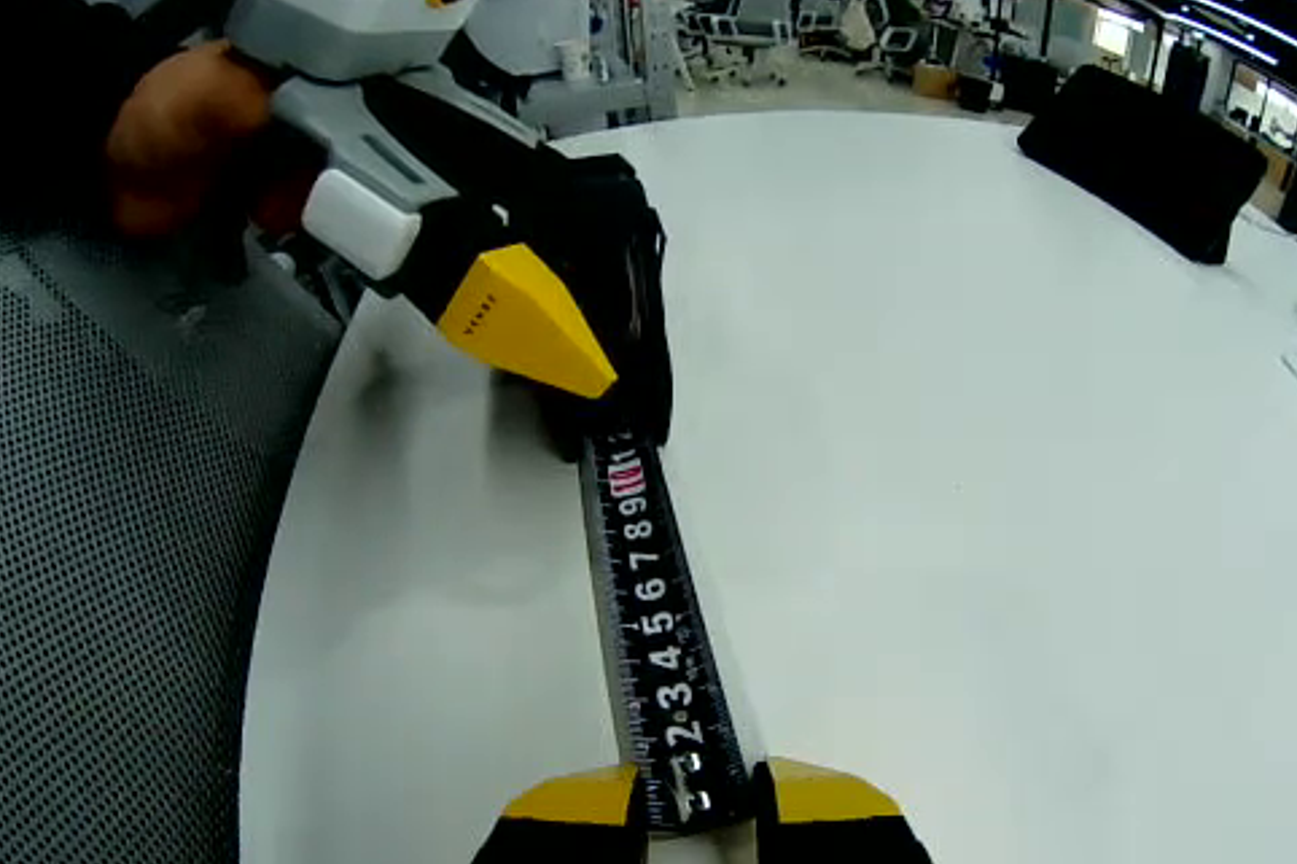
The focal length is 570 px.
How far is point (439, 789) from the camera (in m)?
0.125
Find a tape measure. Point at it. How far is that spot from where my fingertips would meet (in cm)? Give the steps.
Where the fingertips would meet: at (699, 758), depth ≈ 12.5 cm
Tape measure: at (665, 685), depth ≈ 12.8 cm
Forward = object depth − fingertip depth = 12.8 − 12.5 = 0.3 cm
Right of the fingertips ≈ -0.8 cm
Down from the fingertips ≈ -1.8 cm
Straight-line distance = √(forward² + right² + down²) = √(0.3² + (-0.8)² + (-1.8)²) = 2.0 cm
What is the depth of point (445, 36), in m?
0.147
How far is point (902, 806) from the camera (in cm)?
11.6
